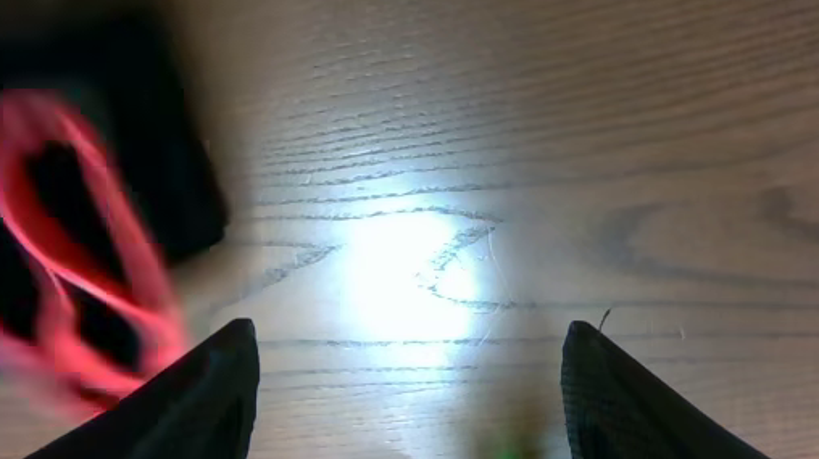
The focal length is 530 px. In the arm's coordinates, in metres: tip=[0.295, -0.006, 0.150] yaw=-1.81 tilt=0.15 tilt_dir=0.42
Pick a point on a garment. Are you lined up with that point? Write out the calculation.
Garment: at (45, 237)
Where the gripper would land: (445, 140)
Gap right in the image ~ -0.186 m
Gap up in the image ~ -0.043 m
Image right, in the arm's axes = (cos(yaw), sin(yaw)) = (cos(-1.81), sin(-1.81)) = (-0.237, -0.972)
Image up, in the arm's axes = (-sin(yaw), cos(yaw)) = (0.972, -0.237)
Move = gap right * image right + gap up * image up = -0.186 * (-0.237, -0.972) + (-0.043) * (0.972, -0.237) = (0.002, 0.191) m
New position = tip + move = (0.295, -0.006) + (0.002, 0.191) = (0.297, 0.185) m
Distance to move = sqrt(0.002**2 + 0.191**2) = 0.191 m
Lined up (within 0.02 m)? 0.191 >= 0.02, so no
